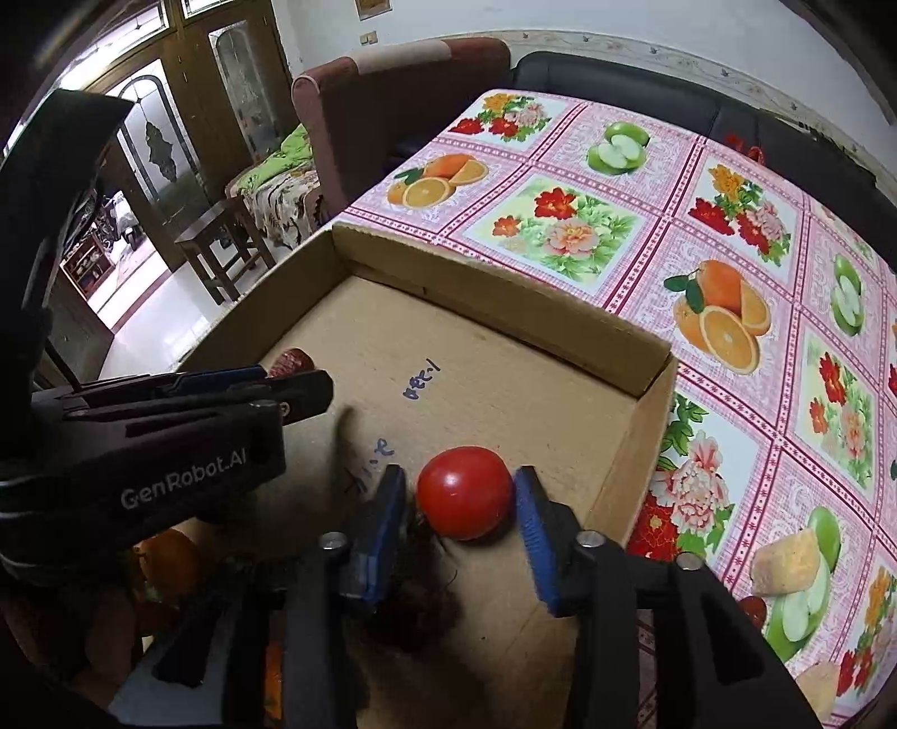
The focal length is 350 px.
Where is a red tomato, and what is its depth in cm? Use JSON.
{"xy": [465, 494], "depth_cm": 9.7}
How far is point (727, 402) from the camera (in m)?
0.139
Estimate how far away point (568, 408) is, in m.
0.148
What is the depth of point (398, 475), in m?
0.106
